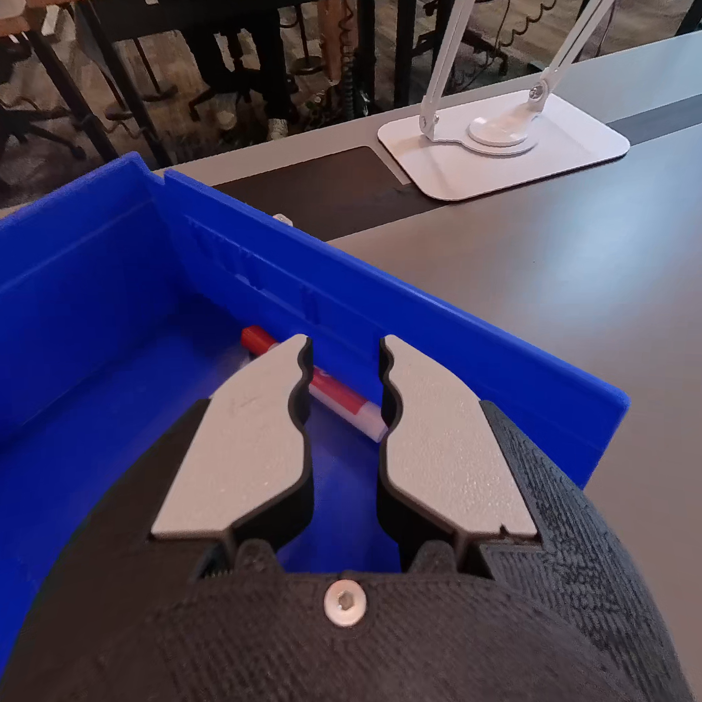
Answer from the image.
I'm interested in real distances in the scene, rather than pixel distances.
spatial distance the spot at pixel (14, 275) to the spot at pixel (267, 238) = 0.15 meters.
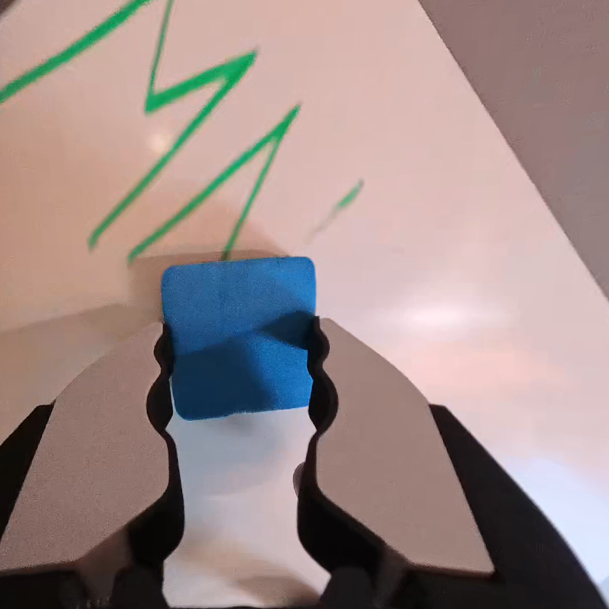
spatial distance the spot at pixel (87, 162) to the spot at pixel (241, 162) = 0.05 meters.
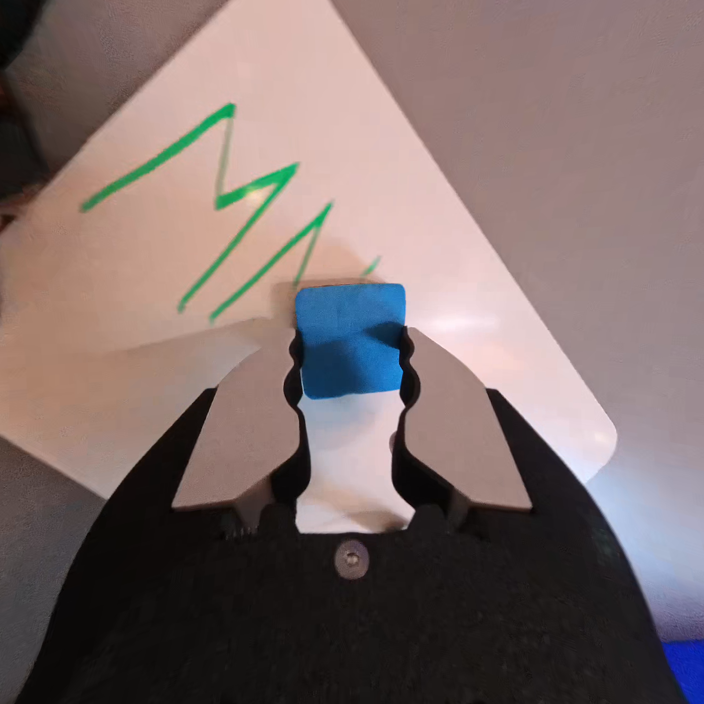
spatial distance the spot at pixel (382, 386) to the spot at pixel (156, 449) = 0.09 meters.
